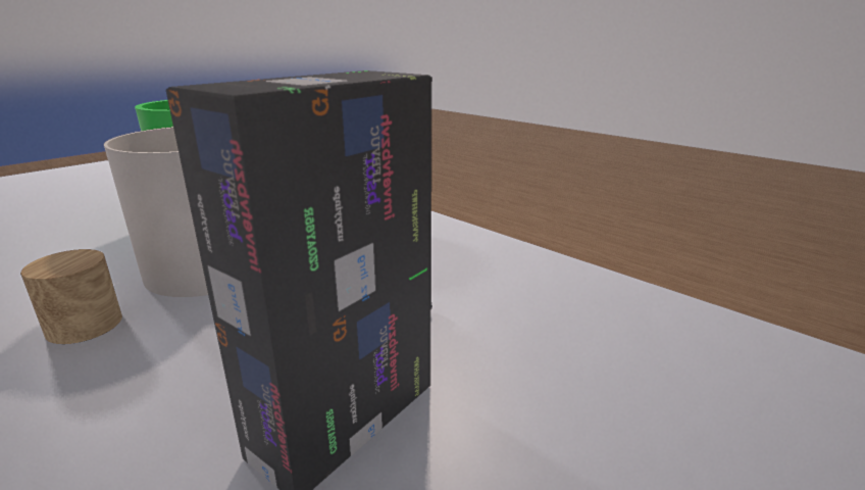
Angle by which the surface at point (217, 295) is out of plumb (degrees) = 0 degrees
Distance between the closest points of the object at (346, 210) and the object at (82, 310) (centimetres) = 13.7 centimetres
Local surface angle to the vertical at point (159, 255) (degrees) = 1 degree
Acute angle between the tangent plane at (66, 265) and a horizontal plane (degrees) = 0 degrees
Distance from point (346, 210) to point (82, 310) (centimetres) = 19.3 centimetres
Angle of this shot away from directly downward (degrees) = 66 degrees
